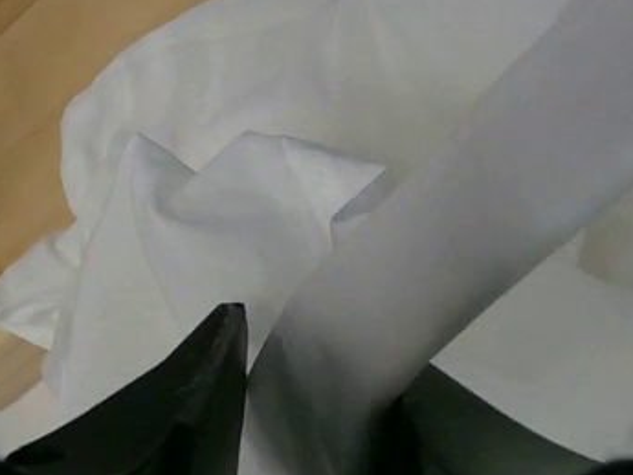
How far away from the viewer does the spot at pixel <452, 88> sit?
About 272 millimetres
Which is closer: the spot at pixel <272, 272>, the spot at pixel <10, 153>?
The spot at pixel <272, 272>
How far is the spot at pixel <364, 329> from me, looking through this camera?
About 110 millimetres
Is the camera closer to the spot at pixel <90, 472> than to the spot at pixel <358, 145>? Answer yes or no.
Yes
